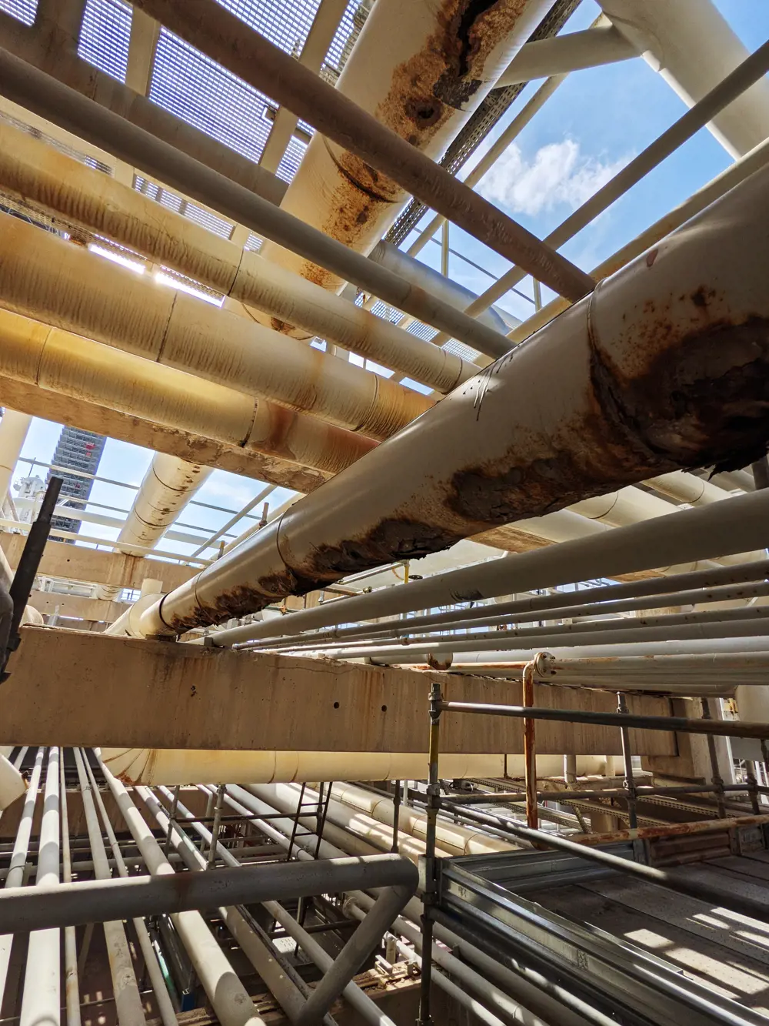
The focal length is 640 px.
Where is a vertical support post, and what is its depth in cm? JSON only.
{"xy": [530, 750], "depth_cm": 380.1}
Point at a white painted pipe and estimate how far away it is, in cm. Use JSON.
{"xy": [283, 764], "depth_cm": 493.0}
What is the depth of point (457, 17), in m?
1.853
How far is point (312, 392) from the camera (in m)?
2.498
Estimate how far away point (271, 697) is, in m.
3.882
